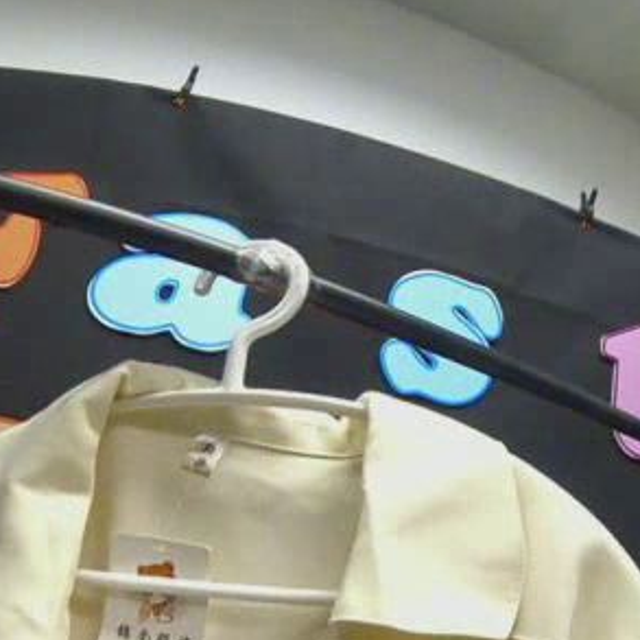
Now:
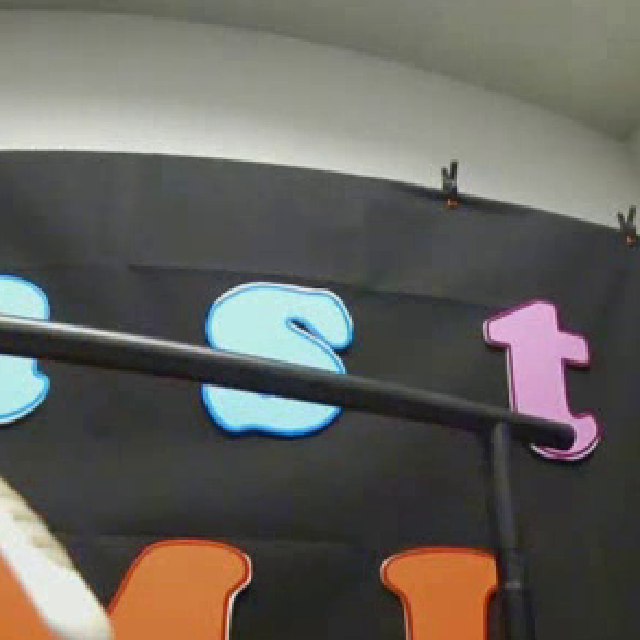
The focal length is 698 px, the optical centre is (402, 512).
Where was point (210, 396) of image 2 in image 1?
[388, 357]
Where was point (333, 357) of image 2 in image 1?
[489, 346]
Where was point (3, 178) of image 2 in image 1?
[213, 126]
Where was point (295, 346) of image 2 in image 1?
[457, 333]
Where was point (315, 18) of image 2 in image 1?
[470, 7]
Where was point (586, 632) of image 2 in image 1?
hidden
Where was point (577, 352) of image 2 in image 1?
out of view
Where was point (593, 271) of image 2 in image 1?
out of view
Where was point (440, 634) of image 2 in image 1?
hidden
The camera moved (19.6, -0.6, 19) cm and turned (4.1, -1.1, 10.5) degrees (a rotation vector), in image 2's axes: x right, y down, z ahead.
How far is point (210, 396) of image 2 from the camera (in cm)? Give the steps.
Same point in image 1: (388, 357)
Lens distortion: too large to triangulate
Estimated depth: about 84.5 cm
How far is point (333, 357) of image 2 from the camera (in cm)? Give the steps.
Same point in image 1: (489, 346)
Lens distortion: too large to triangulate
Estimated depth: about 90.9 cm
